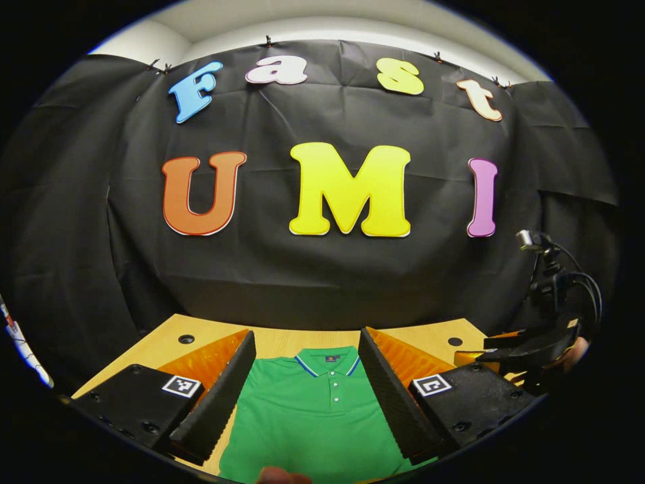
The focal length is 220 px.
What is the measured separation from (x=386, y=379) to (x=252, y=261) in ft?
1.782

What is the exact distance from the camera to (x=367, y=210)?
0.563 metres

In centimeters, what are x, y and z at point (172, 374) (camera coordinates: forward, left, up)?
(6.1, 6.7, -6.8)

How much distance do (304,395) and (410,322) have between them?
1.462ft

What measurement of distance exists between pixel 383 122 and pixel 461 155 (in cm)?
28.3

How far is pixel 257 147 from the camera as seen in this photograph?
0.549 metres

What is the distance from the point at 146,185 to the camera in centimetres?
51.8

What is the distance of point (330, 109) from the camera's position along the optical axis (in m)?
0.533

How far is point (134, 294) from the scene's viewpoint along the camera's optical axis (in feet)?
1.758

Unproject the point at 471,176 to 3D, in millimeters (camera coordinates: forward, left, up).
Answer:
(540, -481, 239)

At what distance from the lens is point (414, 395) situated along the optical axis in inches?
2.41

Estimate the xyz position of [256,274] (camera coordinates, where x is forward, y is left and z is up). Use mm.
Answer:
(578, 184, -104)

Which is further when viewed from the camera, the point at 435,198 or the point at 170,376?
the point at 435,198

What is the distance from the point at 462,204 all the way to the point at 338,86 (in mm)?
580

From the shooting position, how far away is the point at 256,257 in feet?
1.887

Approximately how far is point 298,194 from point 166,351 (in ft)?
2.007

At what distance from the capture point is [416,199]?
55.9cm

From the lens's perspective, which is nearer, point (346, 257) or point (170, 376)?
point (170, 376)

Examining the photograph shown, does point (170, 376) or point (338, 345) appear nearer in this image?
point (170, 376)

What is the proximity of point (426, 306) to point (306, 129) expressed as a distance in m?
0.721

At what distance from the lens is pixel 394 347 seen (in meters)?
0.112
